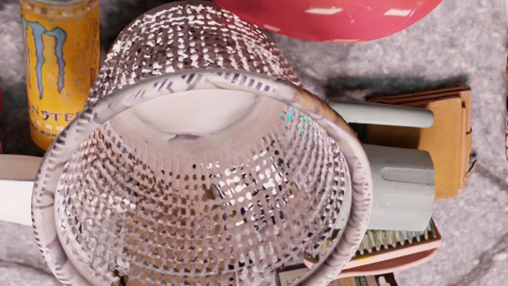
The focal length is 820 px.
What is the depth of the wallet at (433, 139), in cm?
82.3
